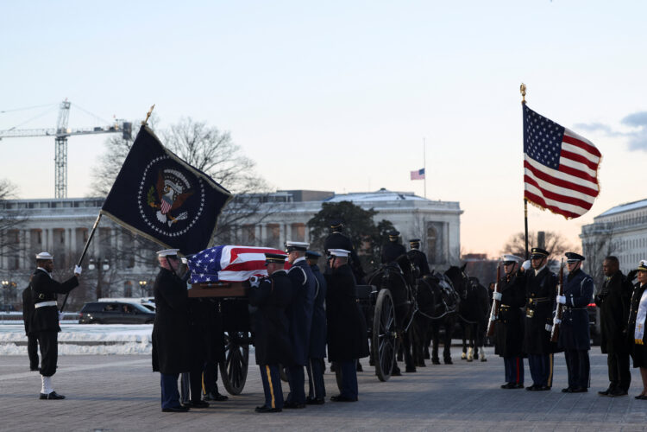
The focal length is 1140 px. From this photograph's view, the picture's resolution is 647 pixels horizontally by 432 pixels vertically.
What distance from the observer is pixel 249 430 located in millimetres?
11219

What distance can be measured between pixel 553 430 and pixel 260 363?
3.37 metres

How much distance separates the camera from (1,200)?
62.4 m

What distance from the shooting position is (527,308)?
15.4 meters

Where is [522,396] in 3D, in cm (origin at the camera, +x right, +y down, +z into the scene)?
(254, 230, 1463)

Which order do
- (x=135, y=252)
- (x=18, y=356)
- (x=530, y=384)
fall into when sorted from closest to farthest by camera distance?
(x=530, y=384)
(x=18, y=356)
(x=135, y=252)

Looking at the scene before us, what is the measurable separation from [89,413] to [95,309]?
123 ft

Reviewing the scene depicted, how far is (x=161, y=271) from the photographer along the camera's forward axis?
12.8m

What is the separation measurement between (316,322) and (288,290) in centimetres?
103

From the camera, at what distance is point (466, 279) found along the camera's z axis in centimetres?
2305

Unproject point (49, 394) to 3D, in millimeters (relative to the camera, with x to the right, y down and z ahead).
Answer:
(-3501, 2277, 14625)

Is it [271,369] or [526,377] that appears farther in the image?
[526,377]

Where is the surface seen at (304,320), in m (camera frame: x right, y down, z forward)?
(-0.22, 1.22, 13.27)

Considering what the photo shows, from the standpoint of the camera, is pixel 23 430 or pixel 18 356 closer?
pixel 23 430

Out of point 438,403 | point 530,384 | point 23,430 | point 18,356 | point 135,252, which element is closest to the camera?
point 23,430

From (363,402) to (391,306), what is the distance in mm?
3175

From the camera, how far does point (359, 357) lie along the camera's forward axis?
561 inches

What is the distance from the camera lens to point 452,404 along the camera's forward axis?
44.7 ft

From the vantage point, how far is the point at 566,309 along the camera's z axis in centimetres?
1535

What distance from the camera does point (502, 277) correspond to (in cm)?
1608

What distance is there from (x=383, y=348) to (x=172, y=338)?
4782mm

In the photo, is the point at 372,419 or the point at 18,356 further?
the point at 18,356

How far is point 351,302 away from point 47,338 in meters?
4.01
